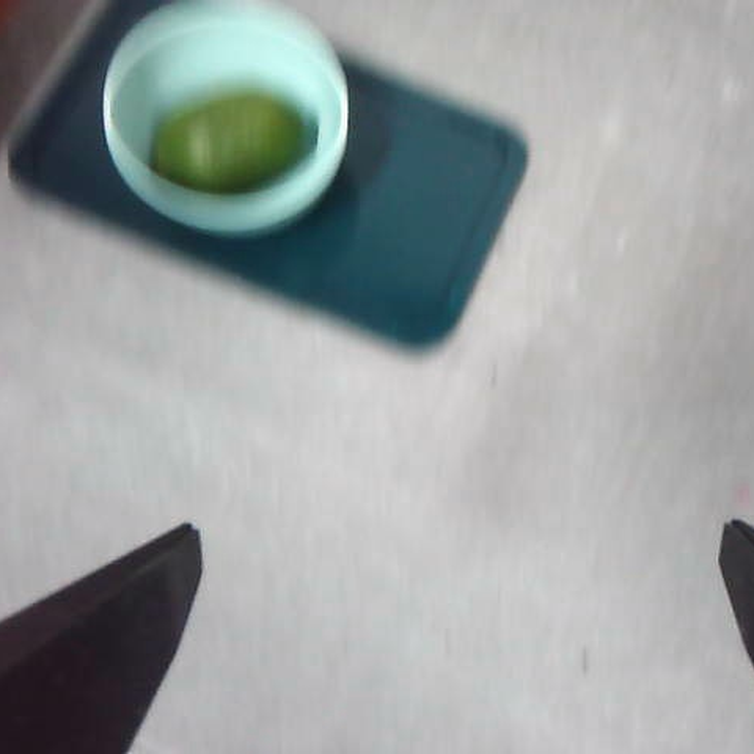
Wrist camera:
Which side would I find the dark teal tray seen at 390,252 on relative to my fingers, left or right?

left

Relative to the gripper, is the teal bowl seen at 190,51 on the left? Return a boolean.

True

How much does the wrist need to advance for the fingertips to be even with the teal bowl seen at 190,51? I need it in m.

0.306

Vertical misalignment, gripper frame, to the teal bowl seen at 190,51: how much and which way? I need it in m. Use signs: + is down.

-0.096

